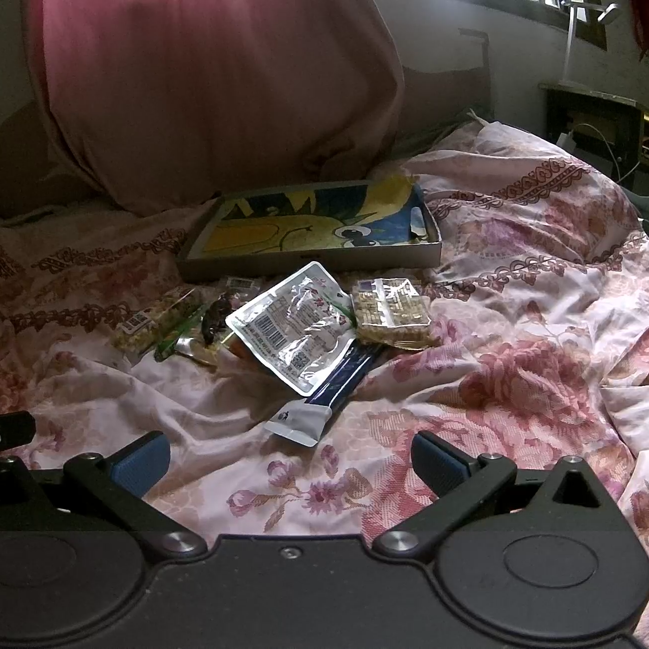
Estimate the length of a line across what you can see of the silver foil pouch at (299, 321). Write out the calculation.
True size ≈ 9.6 cm
Edge pixels: (269, 289), (337, 363)
Size in pixels = √((337 - 269)² + (363 - 289)²) = 100 px
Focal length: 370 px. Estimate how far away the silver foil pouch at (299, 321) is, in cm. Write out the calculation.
Depth = focal length × true size / size in pixels = 370 × 9.6 / 100 = 35.5 cm
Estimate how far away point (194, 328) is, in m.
0.397
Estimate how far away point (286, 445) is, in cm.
28.0
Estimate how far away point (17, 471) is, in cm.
6.9
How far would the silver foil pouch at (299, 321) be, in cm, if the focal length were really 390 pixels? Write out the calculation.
Depth = focal length × true size / size in pixels = 390 × 9.6 / 100 = 37.4 cm
